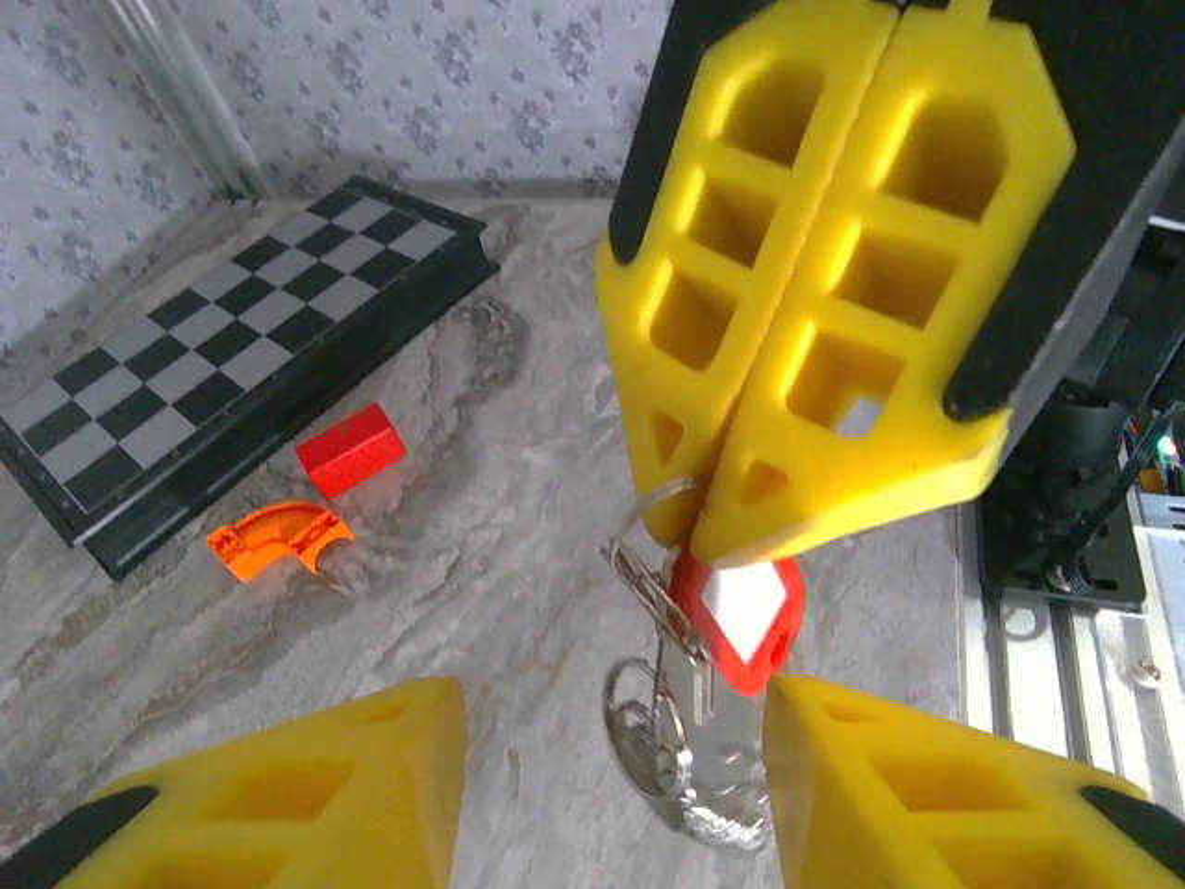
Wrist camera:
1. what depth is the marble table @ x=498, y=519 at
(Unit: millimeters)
The marble table @ x=498, y=519 sits 438 millimeters from the camera.
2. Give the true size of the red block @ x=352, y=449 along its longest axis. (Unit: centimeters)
Measured end to end, the red block @ x=352, y=449 is approximately 6.0 centimeters.
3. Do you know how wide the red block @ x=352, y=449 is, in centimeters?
The width across the red block @ x=352, y=449 works out to 3.9 centimeters.
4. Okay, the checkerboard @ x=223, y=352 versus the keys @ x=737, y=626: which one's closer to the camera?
Of the keys @ x=737, y=626 and the checkerboard @ x=223, y=352, the one nearer the lens is the keys.
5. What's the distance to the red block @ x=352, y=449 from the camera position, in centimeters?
The z-distance from the camera to the red block @ x=352, y=449 is 45.5 centimeters.
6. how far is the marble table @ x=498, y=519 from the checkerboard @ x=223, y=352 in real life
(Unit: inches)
Between the checkerboard @ x=223, y=352 and the marble table @ x=498, y=519, the distance is 10.0 inches.
